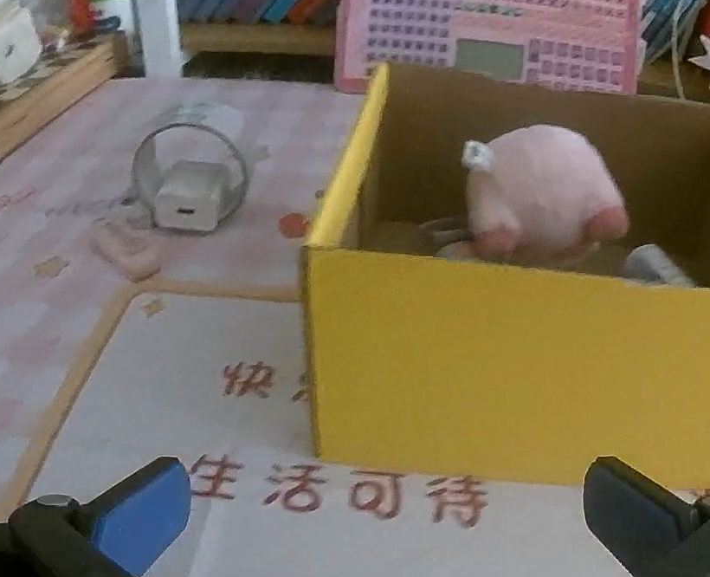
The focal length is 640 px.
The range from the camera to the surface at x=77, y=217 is 46.1 cm.
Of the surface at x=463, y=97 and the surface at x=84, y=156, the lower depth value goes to the surface at x=463, y=97.
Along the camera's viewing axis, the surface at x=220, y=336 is 35.9 cm out.
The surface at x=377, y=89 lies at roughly 35.7 cm from the camera.
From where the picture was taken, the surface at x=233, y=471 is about 28.5 cm away.
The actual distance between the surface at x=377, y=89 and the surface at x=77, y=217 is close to 25.4 cm.
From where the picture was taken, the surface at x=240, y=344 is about 35.3 cm away.
